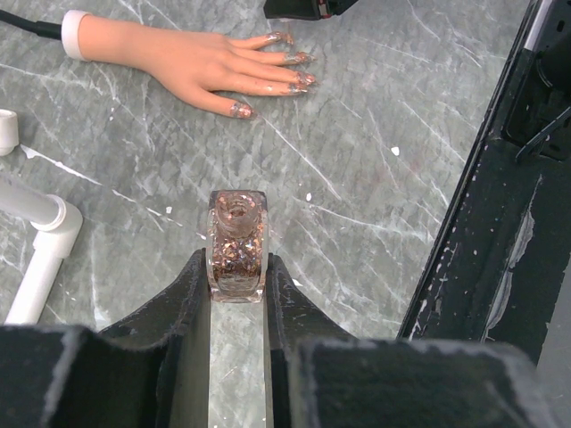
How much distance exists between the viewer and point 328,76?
0.43m

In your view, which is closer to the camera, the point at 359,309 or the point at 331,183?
the point at 359,309

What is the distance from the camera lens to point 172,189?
0.39 metres

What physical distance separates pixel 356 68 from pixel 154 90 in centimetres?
22.5

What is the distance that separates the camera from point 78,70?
1.352ft

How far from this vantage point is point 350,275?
1.258ft

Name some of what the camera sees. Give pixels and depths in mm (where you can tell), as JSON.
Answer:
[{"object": "black rail", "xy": [525, 223], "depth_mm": 404}, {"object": "open clear polish bottle", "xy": [237, 241]}]

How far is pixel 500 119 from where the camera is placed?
43.1 centimetres

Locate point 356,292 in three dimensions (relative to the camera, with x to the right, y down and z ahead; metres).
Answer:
(0.068, 0.076, 0.380)

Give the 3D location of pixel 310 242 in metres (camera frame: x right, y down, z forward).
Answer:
(0.024, 0.029, 0.388)

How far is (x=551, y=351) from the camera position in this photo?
0.38 meters

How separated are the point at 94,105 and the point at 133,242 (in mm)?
160

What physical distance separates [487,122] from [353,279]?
22.7cm

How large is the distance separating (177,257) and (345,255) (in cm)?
16.7

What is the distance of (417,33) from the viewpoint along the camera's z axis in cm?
45.3

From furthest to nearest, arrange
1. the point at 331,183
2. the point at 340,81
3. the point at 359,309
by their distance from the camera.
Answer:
the point at 340,81 → the point at 331,183 → the point at 359,309

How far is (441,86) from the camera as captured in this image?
0.44m

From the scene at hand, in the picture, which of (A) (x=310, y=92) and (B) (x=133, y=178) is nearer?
(B) (x=133, y=178)
